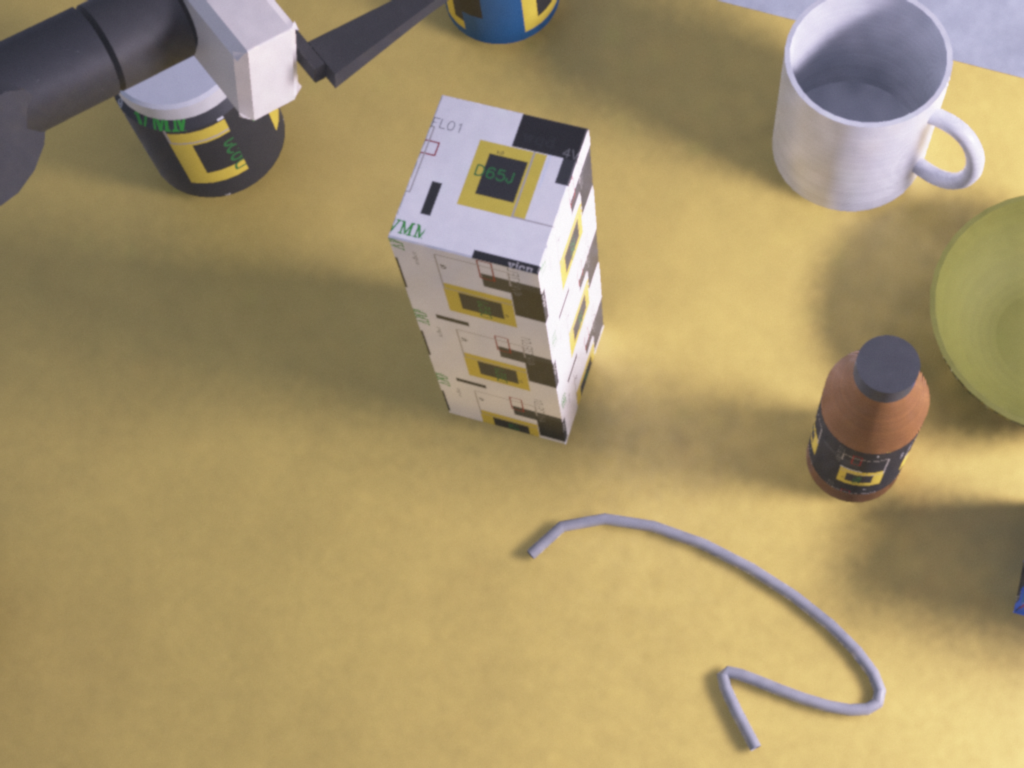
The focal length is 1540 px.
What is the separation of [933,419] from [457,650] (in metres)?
0.297

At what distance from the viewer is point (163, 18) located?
0.661 meters

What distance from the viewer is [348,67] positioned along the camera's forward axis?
0.675 metres

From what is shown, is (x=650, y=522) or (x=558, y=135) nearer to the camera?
(x=558, y=135)

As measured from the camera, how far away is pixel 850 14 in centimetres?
88.3

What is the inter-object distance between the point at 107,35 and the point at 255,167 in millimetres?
292

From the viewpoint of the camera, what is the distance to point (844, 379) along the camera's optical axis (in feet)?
2.493

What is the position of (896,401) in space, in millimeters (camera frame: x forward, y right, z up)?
(745, 186, -8)

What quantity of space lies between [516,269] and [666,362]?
239 millimetres

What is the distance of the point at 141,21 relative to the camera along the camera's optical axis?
2.157 feet

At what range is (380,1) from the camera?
100.4 cm

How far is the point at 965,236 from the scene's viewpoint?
0.863 metres

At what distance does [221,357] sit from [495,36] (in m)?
0.265

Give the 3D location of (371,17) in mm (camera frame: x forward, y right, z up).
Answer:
(687, -63, 164)

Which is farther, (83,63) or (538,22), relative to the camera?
(538,22)

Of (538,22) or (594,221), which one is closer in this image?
(594,221)

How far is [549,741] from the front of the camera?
819 millimetres
